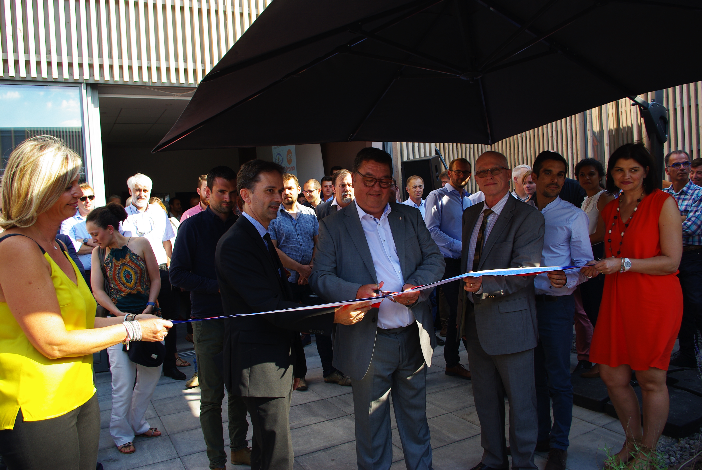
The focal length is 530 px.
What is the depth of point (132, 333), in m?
1.472
